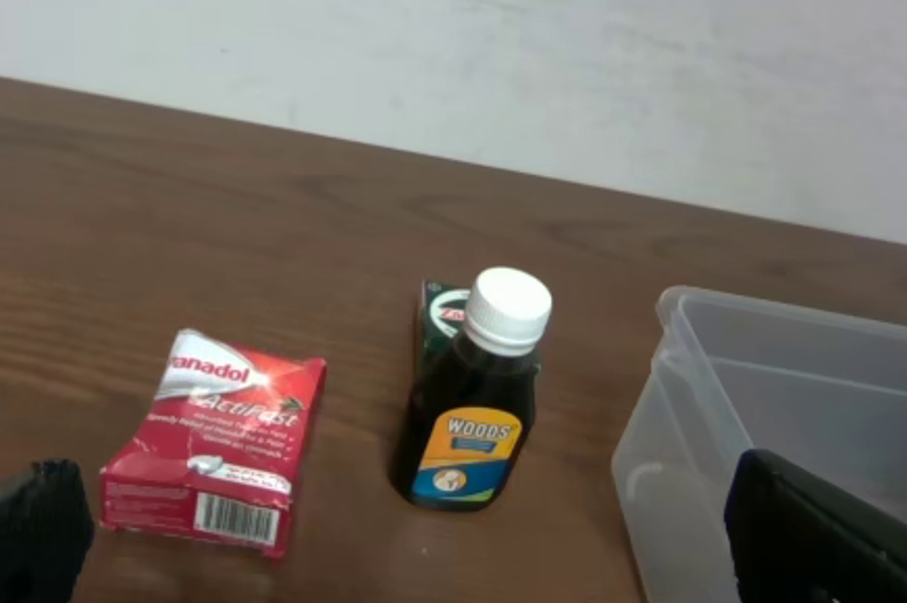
1. Would it be wrong to call the white cap at pixel (508, 304) the larger one compared with the red-and-white Panadol box at pixel (200, 477)?
Yes.
2. The red-and-white Panadol box at pixel (200, 477) is smaller than the white cap at pixel (508, 304) in real life: false or true?
False.
